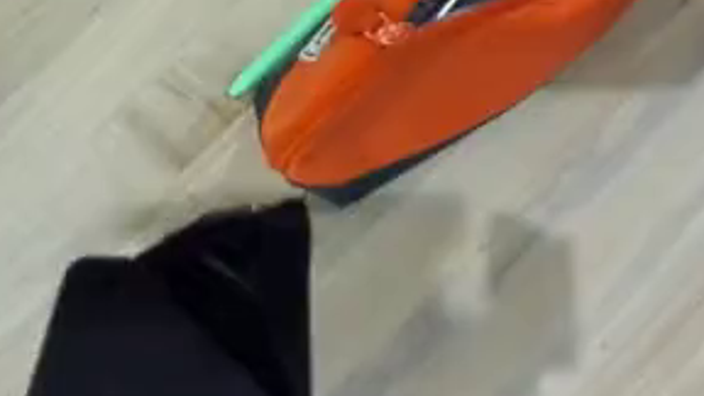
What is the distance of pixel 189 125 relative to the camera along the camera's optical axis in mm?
465

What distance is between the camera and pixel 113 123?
0.46 meters

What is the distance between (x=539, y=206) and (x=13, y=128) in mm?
279

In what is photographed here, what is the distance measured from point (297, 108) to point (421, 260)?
0.385ft

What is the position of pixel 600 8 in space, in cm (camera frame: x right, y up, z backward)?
(11.2, 8.6, -40.3)

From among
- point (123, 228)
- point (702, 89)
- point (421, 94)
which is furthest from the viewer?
point (702, 89)

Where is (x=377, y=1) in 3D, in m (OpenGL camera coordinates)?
(0.011, 0.086, -0.388)

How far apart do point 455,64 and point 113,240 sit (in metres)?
0.20

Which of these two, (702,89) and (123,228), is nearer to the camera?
(123,228)

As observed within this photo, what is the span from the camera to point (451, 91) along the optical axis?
1.338 ft

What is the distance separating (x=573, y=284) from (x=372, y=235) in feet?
0.35

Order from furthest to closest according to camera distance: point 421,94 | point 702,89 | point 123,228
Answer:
point 702,89 → point 123,228 → point 421,94

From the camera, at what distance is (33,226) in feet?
1.49

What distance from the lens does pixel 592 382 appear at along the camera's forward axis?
0.47m

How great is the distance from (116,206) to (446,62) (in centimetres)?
18.9

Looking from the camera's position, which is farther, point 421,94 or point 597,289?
point 597,289

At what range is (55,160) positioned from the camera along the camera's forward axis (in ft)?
1.50

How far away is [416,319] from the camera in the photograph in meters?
0.47

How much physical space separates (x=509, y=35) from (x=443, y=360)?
0.17 meters

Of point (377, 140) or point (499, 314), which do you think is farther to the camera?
point (499, 314)

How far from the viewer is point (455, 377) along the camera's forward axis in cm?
46.6

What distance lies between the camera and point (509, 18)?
0.38 metres

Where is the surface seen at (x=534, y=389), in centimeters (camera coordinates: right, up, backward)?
(9.3, -9.8, -46.8)
